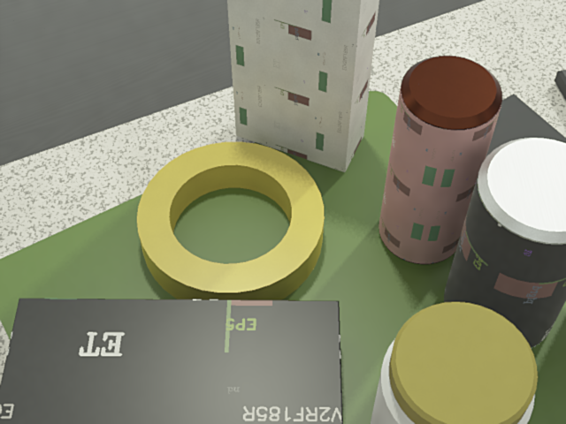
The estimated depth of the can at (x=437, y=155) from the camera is 46cm.
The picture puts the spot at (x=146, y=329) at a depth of 48cm.
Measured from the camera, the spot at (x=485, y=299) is 47cm away.
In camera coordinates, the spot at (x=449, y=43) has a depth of 66cm.
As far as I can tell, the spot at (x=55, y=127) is 103cm from the camera.
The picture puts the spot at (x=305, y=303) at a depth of 49cm.
